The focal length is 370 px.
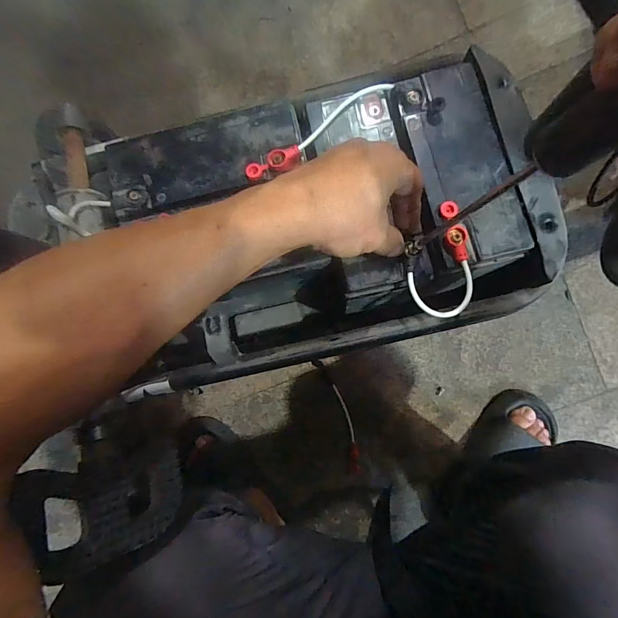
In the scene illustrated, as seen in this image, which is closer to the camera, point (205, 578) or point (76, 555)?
point (76, 555)

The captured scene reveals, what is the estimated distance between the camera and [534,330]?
0.589 metres

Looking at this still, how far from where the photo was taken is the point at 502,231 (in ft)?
0.991

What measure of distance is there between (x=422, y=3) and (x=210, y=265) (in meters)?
0.635

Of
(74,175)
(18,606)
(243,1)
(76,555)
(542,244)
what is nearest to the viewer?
(18,606)

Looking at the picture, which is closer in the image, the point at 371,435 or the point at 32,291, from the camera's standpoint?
the point at 32,291

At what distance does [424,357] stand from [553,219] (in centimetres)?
34.0

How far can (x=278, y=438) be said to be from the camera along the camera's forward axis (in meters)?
0.617

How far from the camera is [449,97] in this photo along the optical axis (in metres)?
0.321

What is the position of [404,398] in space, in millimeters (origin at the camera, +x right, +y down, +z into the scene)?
(156, 145, 611)

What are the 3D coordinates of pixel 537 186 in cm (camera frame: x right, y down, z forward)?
(18.5, -9.9, 30.3)

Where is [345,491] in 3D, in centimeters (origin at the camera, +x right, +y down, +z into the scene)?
(5.9, 29.7, 61.2)

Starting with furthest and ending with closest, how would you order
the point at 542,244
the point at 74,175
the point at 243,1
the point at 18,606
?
the point at 243,1, the point at 74,175, the point at 542,244, the point at 18,606

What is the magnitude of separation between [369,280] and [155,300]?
177 millimetres

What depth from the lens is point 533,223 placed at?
30.0 cm

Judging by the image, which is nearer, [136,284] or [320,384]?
[136,284]

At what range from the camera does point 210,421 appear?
0.622m

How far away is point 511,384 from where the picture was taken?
0.594m

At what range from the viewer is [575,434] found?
594 millimetres

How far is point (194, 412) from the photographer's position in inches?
24.64

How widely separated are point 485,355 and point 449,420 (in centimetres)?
11.8

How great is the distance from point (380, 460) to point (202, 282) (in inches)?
20.59

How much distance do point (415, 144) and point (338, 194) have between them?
14.6 centimetres
